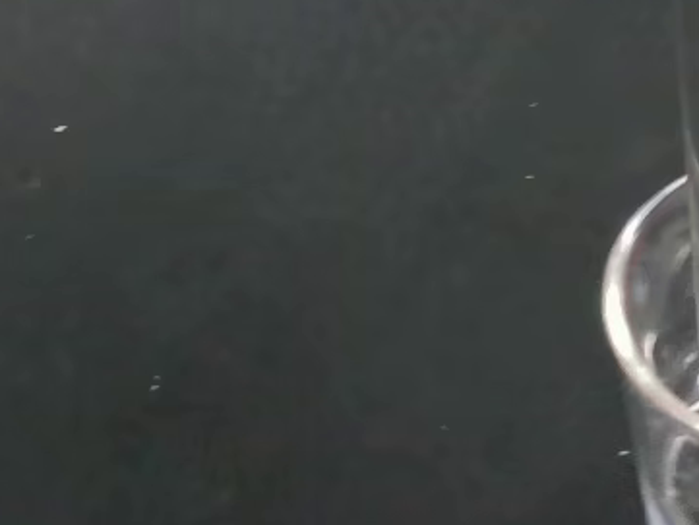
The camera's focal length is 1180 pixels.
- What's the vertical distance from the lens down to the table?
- 286 mm
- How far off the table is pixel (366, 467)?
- 0 mm
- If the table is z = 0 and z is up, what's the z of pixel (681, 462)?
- 74 mm
